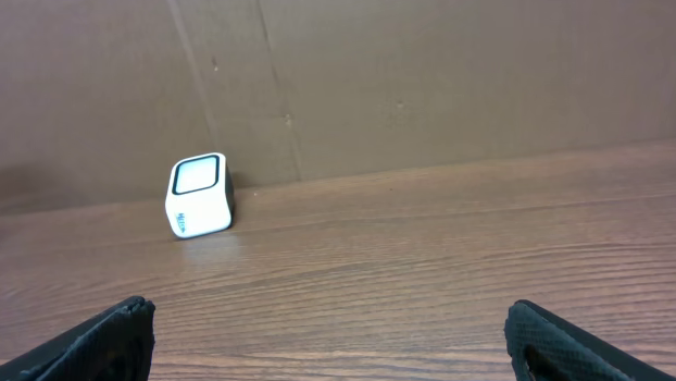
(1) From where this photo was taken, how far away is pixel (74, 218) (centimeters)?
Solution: 68.7
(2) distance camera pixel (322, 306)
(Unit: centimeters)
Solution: 35.9
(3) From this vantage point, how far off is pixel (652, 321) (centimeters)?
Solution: 27.9
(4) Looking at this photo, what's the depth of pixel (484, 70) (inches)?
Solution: 21.0
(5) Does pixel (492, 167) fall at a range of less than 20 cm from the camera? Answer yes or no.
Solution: no
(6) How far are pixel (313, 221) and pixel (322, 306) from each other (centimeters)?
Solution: 17.3
